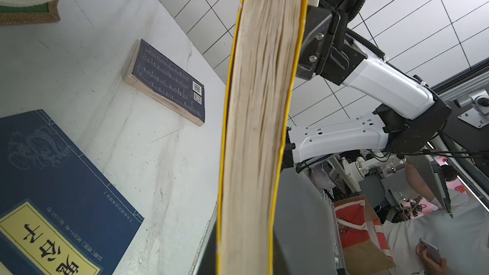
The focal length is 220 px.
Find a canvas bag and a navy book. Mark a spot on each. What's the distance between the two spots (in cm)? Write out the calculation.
Canvas bag: at (363, 238), depth ≈ 82.8 cm
Navy book: at (155, 75), depth ≈ 45.4 cm
Offset in the image plane ≈ 82.6 cm
Depth offset = 82.8 - 45.4 = 37.4 cm
Straight-line distance = sqrt(offset in the image plane^2 + depth offset^2) = sqrt(82.6^2 + 37.4^2) = 90.7 cm
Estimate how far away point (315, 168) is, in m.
0.881
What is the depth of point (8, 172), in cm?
20.8
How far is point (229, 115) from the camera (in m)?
0.066
